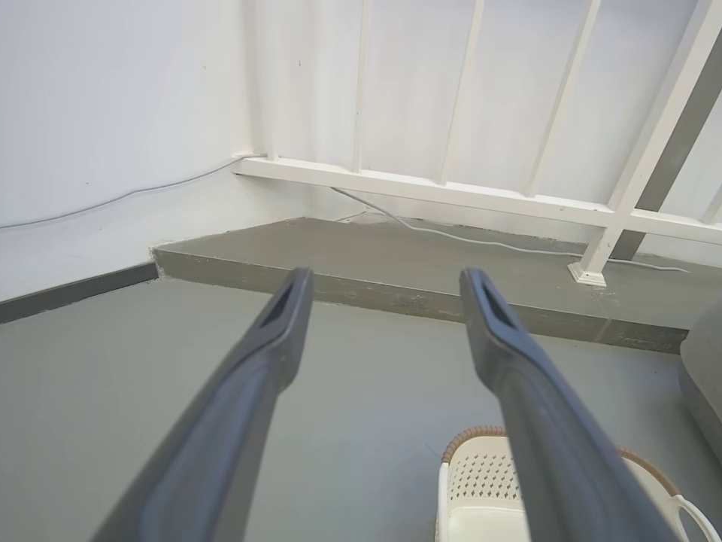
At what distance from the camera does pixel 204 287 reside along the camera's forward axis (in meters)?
0.849

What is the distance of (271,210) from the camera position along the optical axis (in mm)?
958

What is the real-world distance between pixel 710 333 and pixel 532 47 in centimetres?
71.1

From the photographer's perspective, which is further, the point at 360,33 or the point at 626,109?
the point at 626,109

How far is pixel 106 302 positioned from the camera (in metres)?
0.788

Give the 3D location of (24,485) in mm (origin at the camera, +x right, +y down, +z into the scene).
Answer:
(-455, 291, 489)

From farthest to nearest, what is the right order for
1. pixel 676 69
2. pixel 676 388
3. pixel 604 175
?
pixel 604 175 → pixel 676 388 → pixel 676 69

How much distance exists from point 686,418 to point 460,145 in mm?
782

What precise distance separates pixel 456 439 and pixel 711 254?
1.066m

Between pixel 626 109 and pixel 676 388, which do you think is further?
pixel 626 109

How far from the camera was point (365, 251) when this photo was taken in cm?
89.3

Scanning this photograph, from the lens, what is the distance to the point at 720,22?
550 millimetres

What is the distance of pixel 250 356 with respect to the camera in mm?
83

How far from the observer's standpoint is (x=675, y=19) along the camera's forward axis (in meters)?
0.750

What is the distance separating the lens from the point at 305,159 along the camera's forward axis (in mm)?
927

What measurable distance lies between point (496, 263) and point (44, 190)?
0.952m

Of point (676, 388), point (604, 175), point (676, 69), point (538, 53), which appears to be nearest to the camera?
point (676, 69)

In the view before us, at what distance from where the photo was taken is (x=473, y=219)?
1083mm

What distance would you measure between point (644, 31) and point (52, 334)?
1.420 metres

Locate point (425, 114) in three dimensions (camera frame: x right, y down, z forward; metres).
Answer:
(0.172, -0.416, 0.951)

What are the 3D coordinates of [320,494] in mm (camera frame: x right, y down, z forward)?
(-56, 312, 516)

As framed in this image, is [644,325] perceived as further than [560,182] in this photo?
No

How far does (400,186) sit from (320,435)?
20.45 inches
